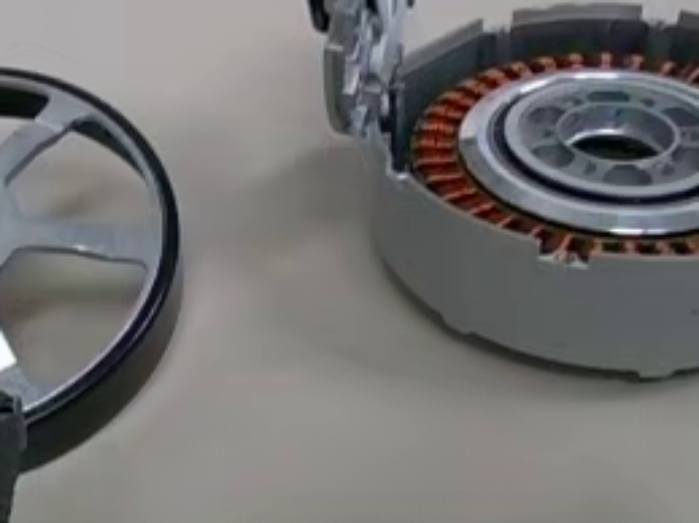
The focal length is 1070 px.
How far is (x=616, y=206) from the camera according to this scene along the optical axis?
7.48 inches

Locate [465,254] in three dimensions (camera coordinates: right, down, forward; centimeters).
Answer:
(2.0, -0.1, 18.3)

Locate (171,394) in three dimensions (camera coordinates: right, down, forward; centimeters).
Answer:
(-3.2, 2.4, 18.6)

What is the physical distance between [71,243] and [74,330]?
1.8 cm

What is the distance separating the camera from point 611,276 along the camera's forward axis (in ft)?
0.568

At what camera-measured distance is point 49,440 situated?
0.171m

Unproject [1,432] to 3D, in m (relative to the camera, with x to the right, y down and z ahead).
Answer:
(-0.031, 0.015, 0.093)

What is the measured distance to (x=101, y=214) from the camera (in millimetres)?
218

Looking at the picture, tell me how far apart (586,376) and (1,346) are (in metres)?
0.102

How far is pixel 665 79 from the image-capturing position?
8.83 inches

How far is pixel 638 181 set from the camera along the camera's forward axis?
19.7 centimetres

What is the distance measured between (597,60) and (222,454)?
0.121m

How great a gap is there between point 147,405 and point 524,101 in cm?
9.8

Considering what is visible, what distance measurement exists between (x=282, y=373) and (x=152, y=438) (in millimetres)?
27

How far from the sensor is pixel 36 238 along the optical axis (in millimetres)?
184

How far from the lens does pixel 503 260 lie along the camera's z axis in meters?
0.179

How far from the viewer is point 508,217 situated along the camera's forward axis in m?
0.189
